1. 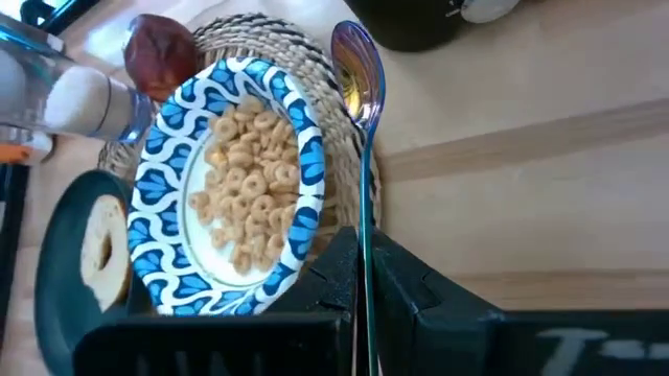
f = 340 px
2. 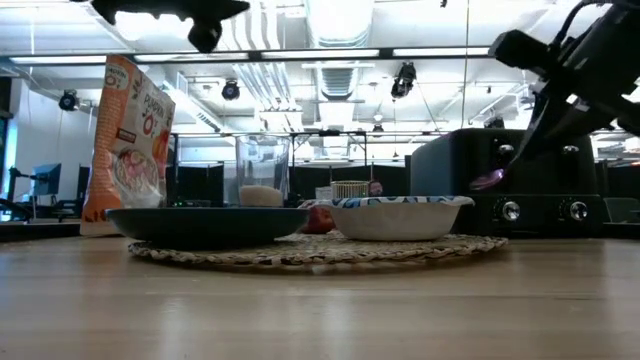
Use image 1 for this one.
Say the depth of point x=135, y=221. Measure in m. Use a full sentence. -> Looking through the camera, point x=135, y=221 is about 0.258 m away.
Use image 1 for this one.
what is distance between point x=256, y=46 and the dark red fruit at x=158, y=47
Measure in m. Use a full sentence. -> Going straight from point x=256, y=46 to the dark red fruit at x=158, y=47 covers 0.085 m.
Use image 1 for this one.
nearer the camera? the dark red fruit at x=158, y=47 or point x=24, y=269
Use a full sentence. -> Between point x=24, y=269 and the dark red fruit at x=158, y=47, the nearer to the camera turns out to be the dark red fruit at x=158, y=47.
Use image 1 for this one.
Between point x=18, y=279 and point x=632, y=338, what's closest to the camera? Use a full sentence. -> The nearer to the camera, of point x=18, y=279 and point x=632, y=338, is point x=632, y=338.
